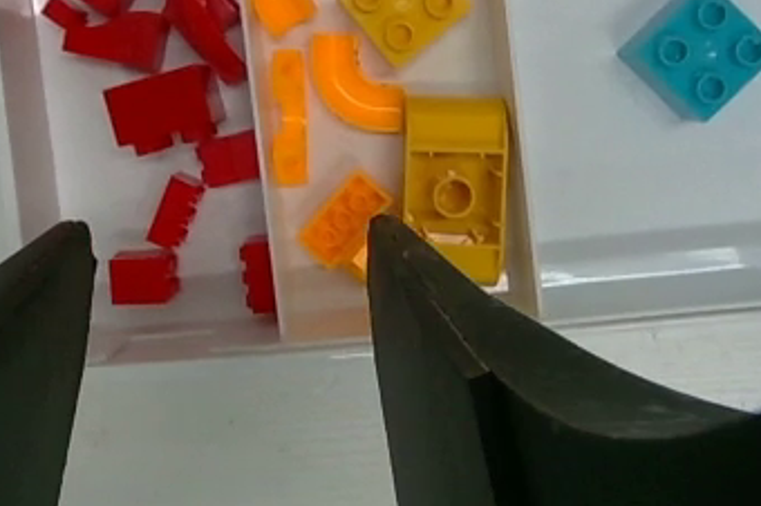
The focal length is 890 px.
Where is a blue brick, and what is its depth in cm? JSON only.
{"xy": [699, 50], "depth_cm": 27.1}
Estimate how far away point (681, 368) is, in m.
0.30
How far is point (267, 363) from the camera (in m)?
0.32
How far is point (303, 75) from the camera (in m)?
0.29
